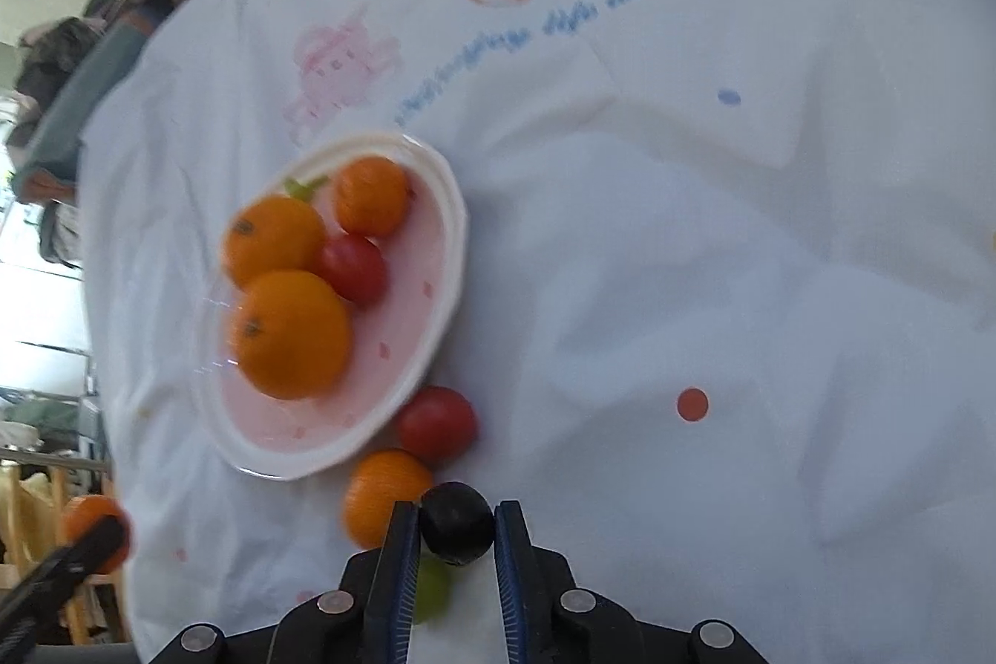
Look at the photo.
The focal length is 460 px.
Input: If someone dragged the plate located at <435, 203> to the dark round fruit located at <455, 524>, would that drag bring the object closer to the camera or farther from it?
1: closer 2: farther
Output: 1
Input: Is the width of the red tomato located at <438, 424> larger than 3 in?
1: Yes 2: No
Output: 2
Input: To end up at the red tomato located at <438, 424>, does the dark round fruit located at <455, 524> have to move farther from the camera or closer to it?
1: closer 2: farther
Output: 2
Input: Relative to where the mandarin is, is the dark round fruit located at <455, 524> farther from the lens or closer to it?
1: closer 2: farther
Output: 1
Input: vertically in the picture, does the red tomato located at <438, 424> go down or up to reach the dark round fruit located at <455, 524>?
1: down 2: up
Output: 1
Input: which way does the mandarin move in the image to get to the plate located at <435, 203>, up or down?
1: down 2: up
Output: 2
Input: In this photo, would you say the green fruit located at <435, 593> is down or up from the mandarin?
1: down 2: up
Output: 1
